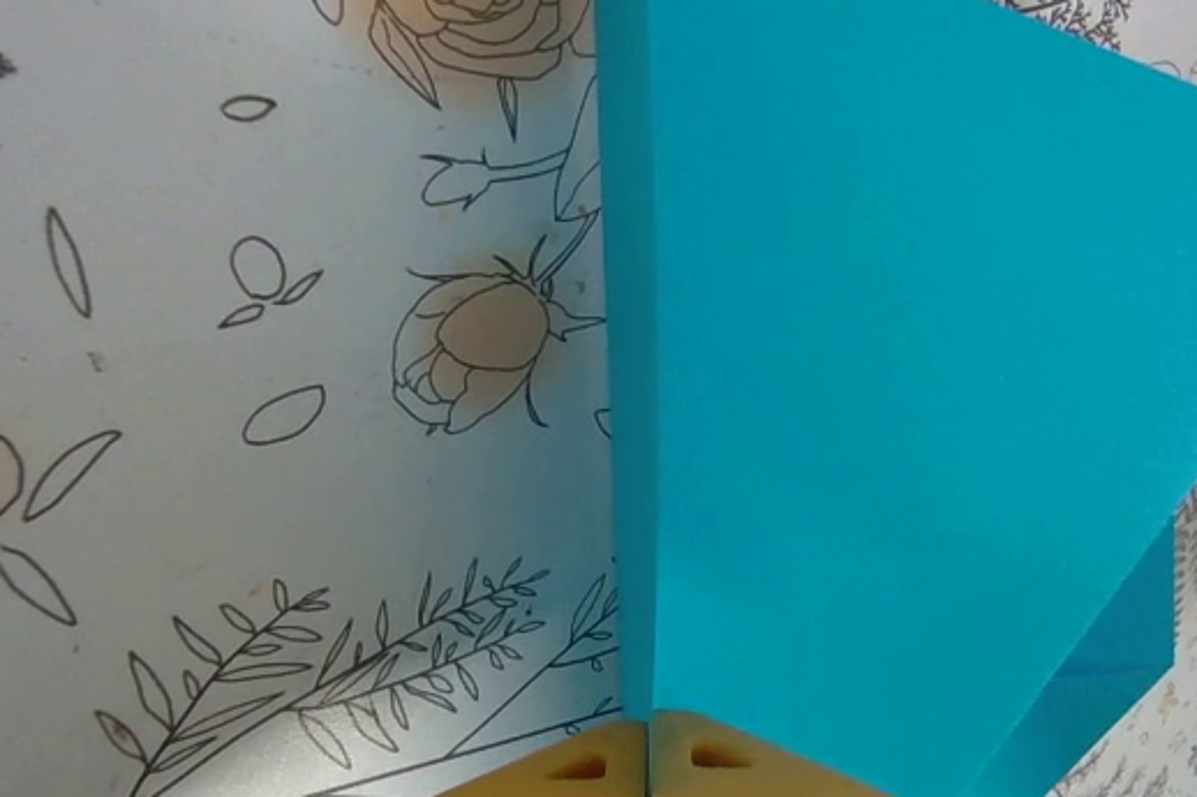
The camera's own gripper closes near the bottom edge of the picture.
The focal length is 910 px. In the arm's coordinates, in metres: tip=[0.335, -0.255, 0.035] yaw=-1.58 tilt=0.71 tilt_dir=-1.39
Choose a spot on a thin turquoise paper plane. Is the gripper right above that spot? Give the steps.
Thin turquoise paper plane: pixel (960, 278)
Spot straight below the gripper: (517, 660)
Offset right in the picture ~ 0.033 m
Offset up in the picture ~ 0.047 m
Picture right, in the arm's axes = (cos(yaw), sin(yaw)) = (cos(-1.58), sin(-1.58)) = (-0.009, -1.000)
Picture up, in the arm's axes = (-sin(yaw), cos(yaw)) = (1.000, -0.009)
Move = offset right * picture right + offset up * picture up = 0.033 * (-0.009, -1.000) + 0.047 * (1.000, -0.009) = (0.047, -0.033) m
Goal = tip + move = (0.335, -0.255) + (0.047, -0.033) = (0.382, -0.288) m
Distance to move = sqrt(0.047**2 + (-0.033)**2) = 0.057 m
Lined up (within 0.02 m)? 0.057 >= 0.02, so no
